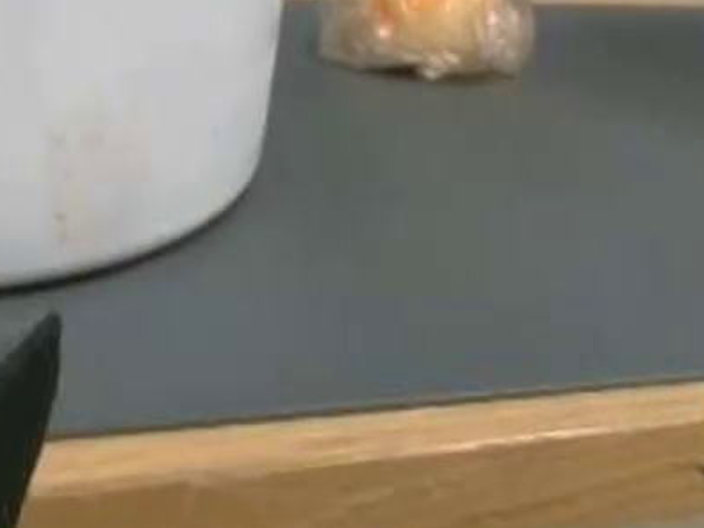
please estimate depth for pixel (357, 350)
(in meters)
0.236 meters
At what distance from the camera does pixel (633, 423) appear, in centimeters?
22.9 centimeters
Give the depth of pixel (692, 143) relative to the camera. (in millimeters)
394 millimeters
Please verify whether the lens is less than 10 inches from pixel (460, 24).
No
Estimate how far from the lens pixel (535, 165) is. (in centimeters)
35.7 centimeters
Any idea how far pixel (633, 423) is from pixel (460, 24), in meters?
0.230 meters
